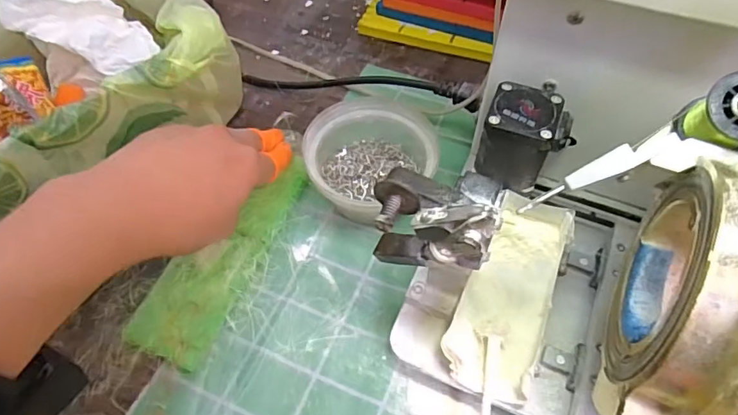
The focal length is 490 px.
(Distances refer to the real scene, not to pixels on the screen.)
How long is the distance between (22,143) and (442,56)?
361 mm

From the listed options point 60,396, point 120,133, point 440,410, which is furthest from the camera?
point 120,133

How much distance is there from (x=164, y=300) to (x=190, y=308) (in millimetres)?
20

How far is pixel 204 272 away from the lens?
1.141 ft

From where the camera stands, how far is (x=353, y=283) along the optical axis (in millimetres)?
359

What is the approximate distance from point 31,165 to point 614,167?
0.331 metres

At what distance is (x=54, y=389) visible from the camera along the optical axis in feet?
0.872

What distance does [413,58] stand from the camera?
493 mm

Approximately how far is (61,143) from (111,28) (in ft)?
0.364

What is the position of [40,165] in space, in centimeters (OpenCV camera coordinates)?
(-21.0, -2.7, 31.4)

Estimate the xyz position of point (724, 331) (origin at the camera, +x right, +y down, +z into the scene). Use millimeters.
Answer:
(108, 38, 152)

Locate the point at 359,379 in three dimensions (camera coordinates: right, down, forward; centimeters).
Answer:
(-0.6, 11.1, 32.1)

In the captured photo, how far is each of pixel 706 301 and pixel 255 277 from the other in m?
0.273

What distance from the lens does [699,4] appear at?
8.23 inches

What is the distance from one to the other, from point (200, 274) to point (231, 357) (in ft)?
0.202

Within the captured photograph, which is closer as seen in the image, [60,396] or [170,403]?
[60,396]

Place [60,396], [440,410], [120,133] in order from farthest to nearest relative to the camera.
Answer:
[120,133] > [440,410] > [60,396]

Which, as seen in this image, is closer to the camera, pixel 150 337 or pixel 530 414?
pixel 530 414

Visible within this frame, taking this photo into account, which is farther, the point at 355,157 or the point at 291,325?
the point at 355,157

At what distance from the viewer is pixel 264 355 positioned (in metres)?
0.329

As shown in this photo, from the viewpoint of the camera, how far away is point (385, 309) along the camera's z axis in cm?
34.7

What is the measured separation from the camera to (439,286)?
321mm

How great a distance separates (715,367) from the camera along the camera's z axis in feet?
0.513
